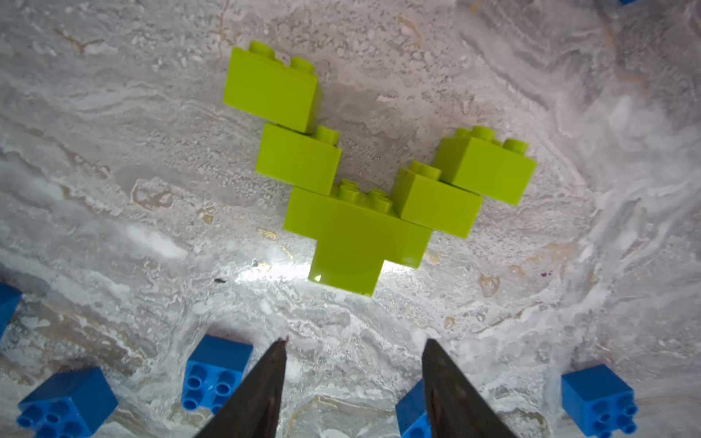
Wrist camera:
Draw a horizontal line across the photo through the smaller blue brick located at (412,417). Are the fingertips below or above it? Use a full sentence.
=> The fingertips appear above the smaller blue brick located at (412,417) in the photo.
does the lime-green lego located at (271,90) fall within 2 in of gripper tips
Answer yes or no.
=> no
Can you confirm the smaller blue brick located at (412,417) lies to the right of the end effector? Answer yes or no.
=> yes
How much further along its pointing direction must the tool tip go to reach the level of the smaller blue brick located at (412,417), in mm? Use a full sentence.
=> The forward distance from the fingertips along the approach axis to the smaller blue brick located at (412,417) is 27 mm.
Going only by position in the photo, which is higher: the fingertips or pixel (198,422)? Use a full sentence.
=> In the photo, the fingertips appear higher than pixel (198,422).
